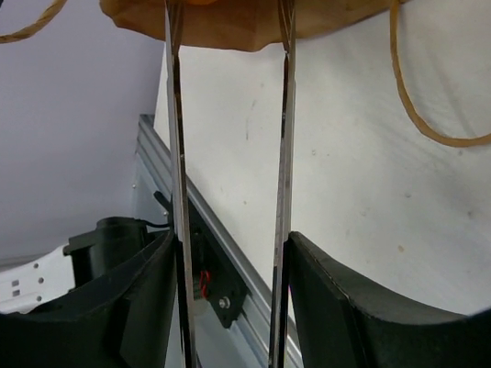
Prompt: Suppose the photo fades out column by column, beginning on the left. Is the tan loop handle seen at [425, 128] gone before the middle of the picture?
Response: No.

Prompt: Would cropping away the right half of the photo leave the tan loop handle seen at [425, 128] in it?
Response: No.

